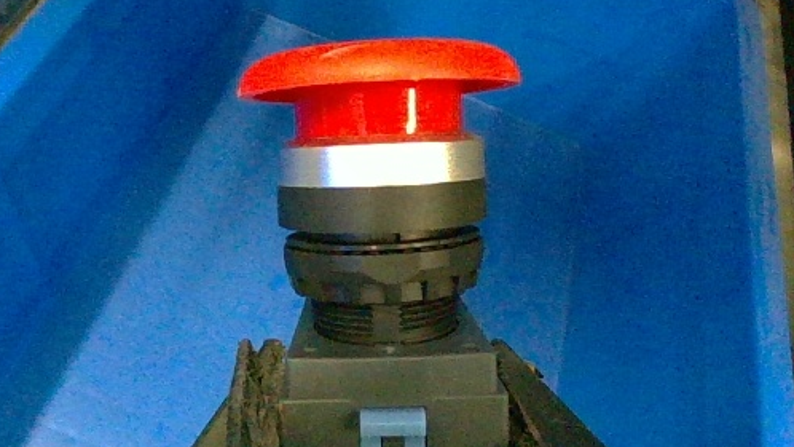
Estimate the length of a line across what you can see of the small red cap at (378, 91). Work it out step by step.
Real size ≈ 1.3 cm
Edge pixels: (377, 41), (380, 141)
Size in the image = √((380 − 377)² + (141 − 41)²) = 100 px
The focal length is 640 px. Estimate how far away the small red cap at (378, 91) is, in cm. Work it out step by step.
Depth = focal length × real size / size in the image = 640 × 1.3 / 100 = 8.3 cm
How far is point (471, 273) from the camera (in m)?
0.09
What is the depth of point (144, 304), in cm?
36.8
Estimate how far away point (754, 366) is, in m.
0.25
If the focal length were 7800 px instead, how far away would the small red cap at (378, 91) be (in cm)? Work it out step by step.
Depth = focal length × real size / size in the image = 7800 × 1.3 / 100 = 101.4 cm
